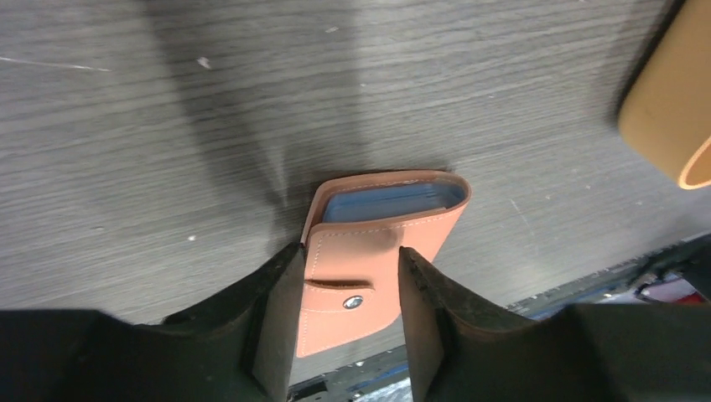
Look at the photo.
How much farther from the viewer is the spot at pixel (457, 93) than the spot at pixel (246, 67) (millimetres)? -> Estimated 34 mm.
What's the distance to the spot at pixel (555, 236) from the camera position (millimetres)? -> Close to 278 mm.
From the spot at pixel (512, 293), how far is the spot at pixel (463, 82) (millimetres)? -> About 271 mm.
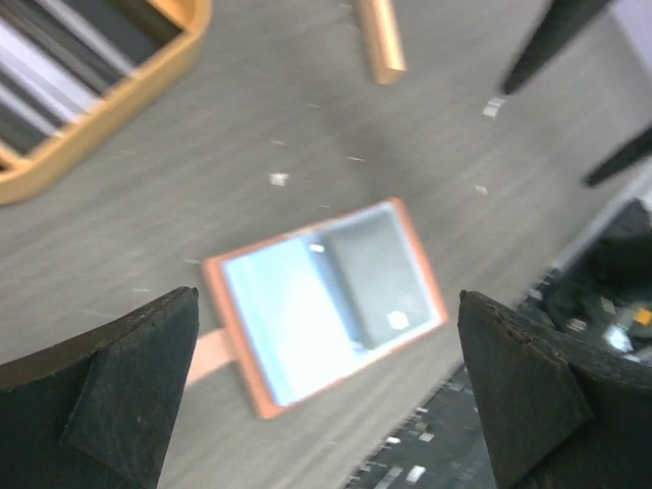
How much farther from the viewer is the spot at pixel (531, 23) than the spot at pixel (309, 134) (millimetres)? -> Estimated 136 mm.
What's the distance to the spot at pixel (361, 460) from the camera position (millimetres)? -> Close to 288 mm.
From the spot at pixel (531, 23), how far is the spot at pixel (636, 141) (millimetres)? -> About 365 mm.
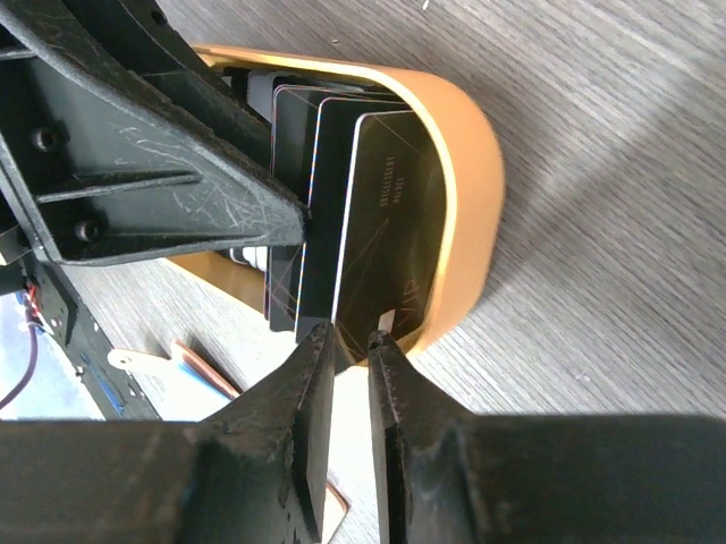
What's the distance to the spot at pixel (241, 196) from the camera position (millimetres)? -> Close to 142 mm.
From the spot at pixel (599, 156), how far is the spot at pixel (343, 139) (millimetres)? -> About 76 mm.
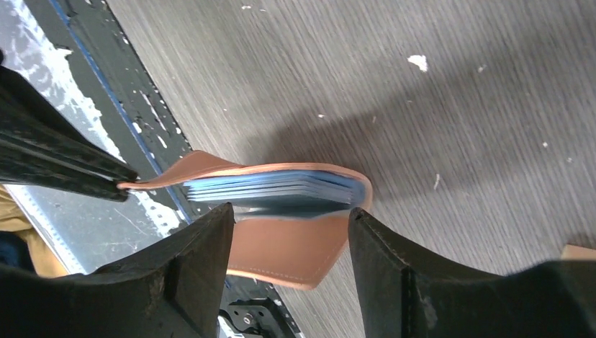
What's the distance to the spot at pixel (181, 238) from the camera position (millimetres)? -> Close to 101 mm.
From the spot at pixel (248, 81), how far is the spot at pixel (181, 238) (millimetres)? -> About 134 mm.
